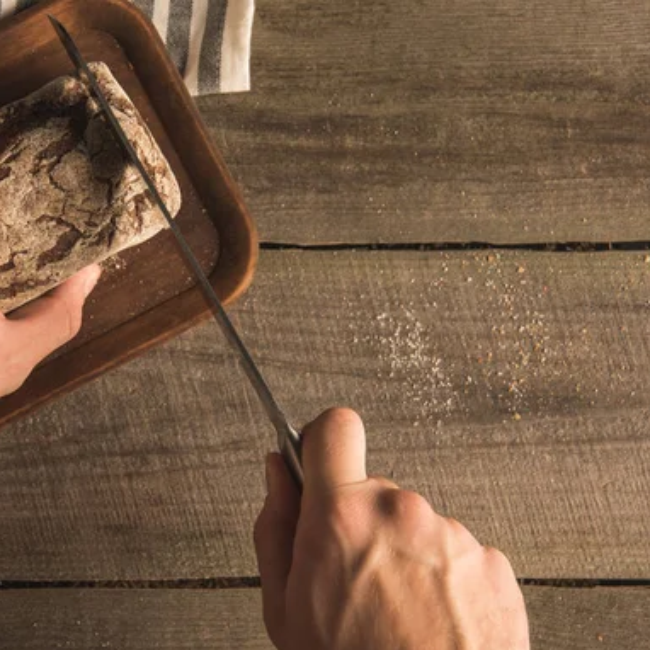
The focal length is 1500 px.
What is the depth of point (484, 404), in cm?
68.4
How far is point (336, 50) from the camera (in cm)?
67.4
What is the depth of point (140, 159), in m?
0.60
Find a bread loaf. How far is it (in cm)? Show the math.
Pixel: (65, 188)
Endpoints: (4, 310), (118, 84)
Apparent size = √((118 - 4)² + (310 - 84)²) = 253 px
Physical size ≈ 10.2 cm
Depth = focal length · physical size / apparent size = 1500 · 10.2 / 253 = 60.5 cm
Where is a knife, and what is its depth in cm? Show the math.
Pixel: (196, 269)
Endpoints: (50, 17), (302, 487)
Apparent size = √((302 - 50)² + (487 - 17)²) = 533 px
Physical size ≈ 20.0 cm
Depth = focal length · physical size / apparent size = 1500 · 20.0 / 533 = 56.3 cm
